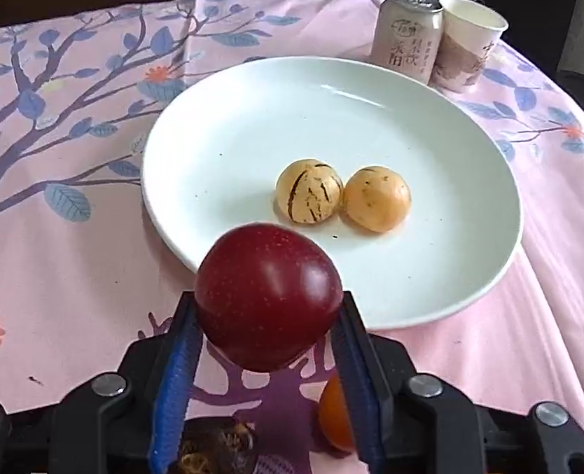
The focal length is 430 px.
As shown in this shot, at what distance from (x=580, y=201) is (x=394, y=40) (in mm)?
222

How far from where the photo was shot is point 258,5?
48.7 centimetres

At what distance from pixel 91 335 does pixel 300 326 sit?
0.519 feet

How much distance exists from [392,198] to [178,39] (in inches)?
11.90

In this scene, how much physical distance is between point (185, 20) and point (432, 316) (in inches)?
16.23

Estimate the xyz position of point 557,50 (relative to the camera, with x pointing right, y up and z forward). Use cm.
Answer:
(96.3, 63.5, 121.7)

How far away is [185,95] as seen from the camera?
29.9cm

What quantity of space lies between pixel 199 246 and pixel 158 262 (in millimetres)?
31

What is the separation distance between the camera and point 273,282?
10.0 cm

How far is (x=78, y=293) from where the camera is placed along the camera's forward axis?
22.6 centimetres

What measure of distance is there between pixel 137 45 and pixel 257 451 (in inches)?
15.64

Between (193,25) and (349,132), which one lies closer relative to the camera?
(349,132)

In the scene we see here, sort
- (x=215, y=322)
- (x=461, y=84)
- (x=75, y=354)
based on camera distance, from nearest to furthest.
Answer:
(x=215, y=322) → (x=75, y=354) → (x=461, y=84)

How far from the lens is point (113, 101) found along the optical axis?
13.59 inches

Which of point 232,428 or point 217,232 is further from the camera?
point 217,232

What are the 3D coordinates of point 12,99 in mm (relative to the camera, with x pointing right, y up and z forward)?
(-266, 127, 333)

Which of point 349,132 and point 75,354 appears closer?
point 75,354

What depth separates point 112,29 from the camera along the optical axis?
413 millimetres

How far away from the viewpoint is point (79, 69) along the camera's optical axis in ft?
1.222

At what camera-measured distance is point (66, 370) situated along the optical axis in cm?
19.7

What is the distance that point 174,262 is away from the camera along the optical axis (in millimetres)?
248

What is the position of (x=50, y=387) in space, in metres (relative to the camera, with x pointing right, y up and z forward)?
(-0.123, -0.081, 0.189)

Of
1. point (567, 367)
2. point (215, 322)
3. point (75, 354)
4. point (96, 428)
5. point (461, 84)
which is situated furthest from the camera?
point (461, 84)
